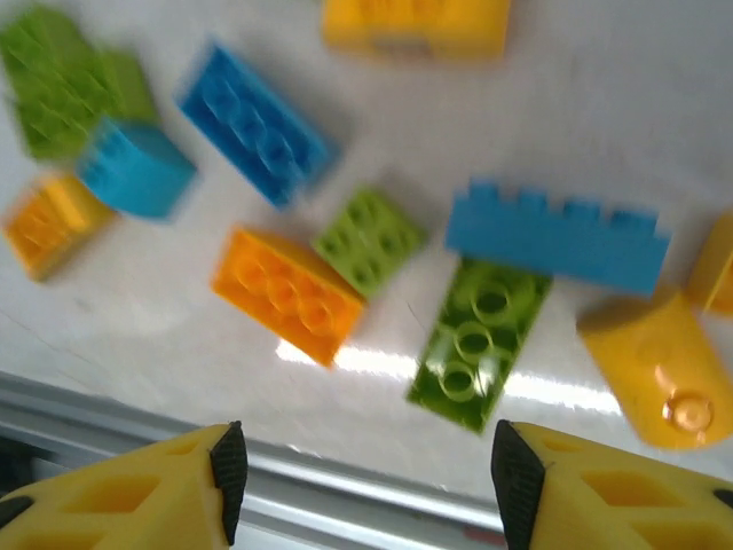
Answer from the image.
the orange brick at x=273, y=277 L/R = left
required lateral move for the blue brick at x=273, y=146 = left
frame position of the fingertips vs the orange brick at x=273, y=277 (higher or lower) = lower
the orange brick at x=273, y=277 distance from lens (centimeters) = 18.5
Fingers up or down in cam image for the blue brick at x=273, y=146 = up
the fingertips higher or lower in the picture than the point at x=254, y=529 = higher
